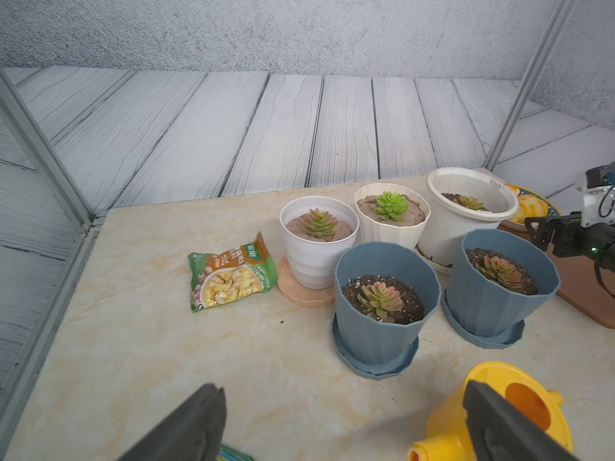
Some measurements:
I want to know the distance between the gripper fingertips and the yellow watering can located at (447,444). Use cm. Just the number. 20.8
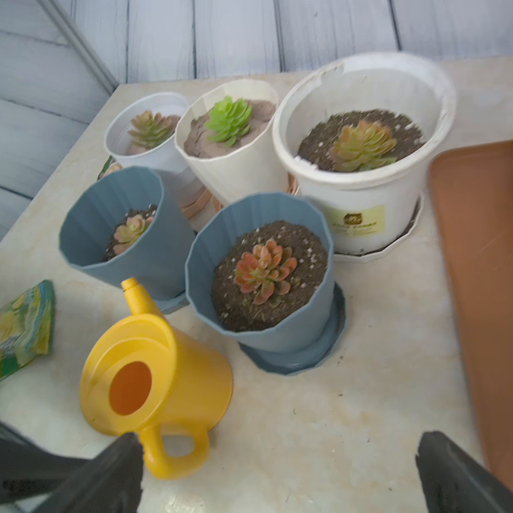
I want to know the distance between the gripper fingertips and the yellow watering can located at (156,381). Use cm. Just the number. 17.5
